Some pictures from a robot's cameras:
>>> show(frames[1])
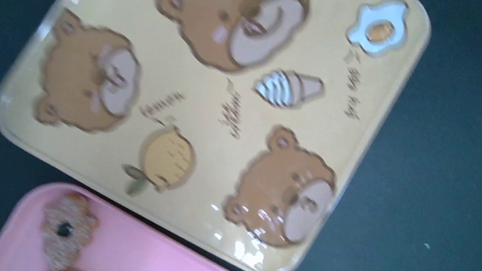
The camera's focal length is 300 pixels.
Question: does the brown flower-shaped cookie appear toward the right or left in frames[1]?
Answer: left

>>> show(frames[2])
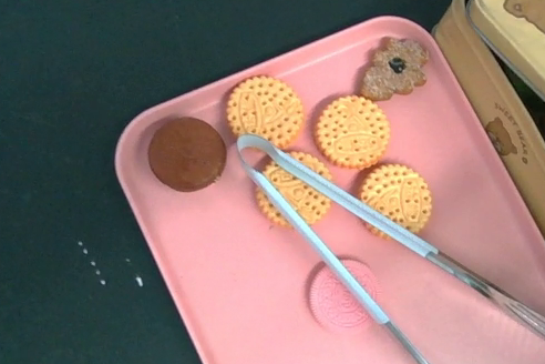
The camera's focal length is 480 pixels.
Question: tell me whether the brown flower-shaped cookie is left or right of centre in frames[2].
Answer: right

